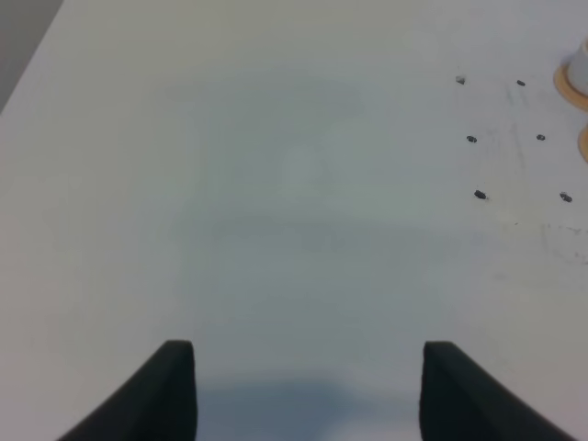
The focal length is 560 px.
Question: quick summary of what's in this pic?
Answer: A mostly empty pale surface seen between two dark gripper fingers, with small dark bits on the right and parts of two round tan-orange items at the right edge, one with something whitish on it.

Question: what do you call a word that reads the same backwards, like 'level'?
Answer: It's called a palindrome.

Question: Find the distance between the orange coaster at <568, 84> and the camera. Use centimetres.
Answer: The image puts the orange coaster at <568, 84> at a depth of 46.1 centimeters.

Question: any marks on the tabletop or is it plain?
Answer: It's mostly plain, with a few small dark specks and some faint thin lines toward the right side.

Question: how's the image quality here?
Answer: It's a bit soft and hazy, with low contrast and dull, even lighting.

